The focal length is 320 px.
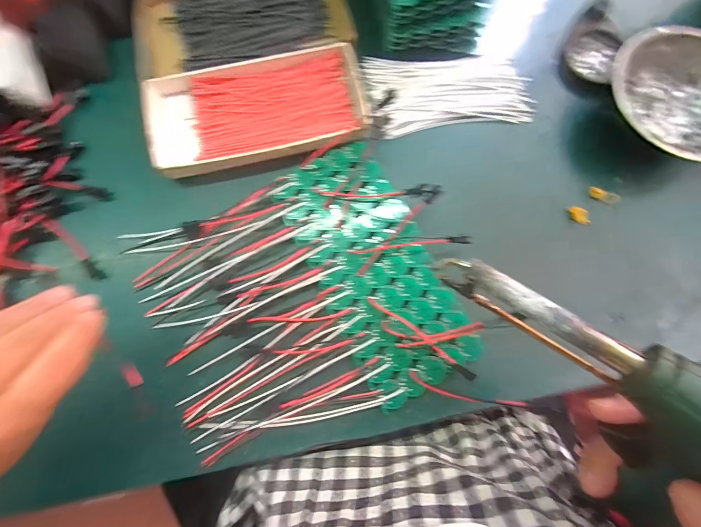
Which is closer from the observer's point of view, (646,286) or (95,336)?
(95,336)

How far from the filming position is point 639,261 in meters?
0.288

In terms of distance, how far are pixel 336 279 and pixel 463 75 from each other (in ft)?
0.769

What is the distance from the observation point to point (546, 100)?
32.0 centimetres

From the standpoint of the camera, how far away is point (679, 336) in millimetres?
272

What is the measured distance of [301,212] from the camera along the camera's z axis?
286mm

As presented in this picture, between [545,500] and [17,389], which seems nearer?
[17,389]

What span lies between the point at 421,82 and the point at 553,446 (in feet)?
1.214

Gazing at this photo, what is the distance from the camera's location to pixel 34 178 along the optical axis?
0.911 feet

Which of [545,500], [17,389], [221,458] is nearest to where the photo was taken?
[17,389]

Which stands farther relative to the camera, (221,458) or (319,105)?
(319,105)

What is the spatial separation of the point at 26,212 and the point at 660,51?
567 millimetres

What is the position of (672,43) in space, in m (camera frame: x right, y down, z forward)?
(0.280, -0.191, 0.282)

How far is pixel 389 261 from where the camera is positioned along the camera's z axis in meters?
0.278

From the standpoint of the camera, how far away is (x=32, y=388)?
16.5cm

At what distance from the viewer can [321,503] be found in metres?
0.225

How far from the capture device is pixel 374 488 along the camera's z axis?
23.0 centimetres

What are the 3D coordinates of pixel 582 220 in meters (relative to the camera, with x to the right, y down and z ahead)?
(0.208, -0.038, 0.290)

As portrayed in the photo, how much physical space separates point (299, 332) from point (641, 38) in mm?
390

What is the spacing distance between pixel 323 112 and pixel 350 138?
4.1 centimetres

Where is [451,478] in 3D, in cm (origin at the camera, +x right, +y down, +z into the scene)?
(6.7, 14.2, 21.5)

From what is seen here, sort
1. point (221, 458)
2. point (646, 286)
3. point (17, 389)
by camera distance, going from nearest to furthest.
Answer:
point (17, 389)
point (221, 458)
point (646, 286)

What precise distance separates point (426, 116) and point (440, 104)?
1.8 centimetres
